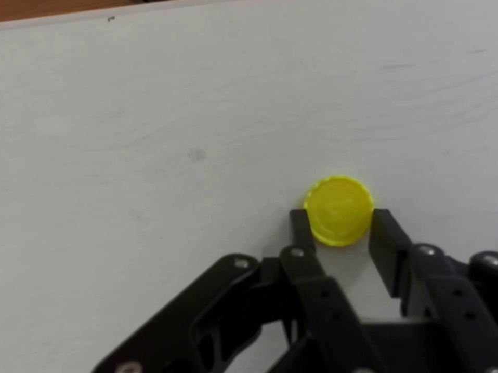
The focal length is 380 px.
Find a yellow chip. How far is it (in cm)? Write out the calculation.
Pixel: (339, 199)
Endpoints: (328, 177), (352, 243)
Size in the image = √((352 - 328)² + (243 - 177)²) = 70 px
Physical size ≈ 3.1 cm
Distance from the camera = focal length · physical size / size in the image = 380 · 3.1 / 70 = 16.8 cm
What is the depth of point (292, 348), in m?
0.089
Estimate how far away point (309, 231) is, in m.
0.144
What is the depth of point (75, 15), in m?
0.169
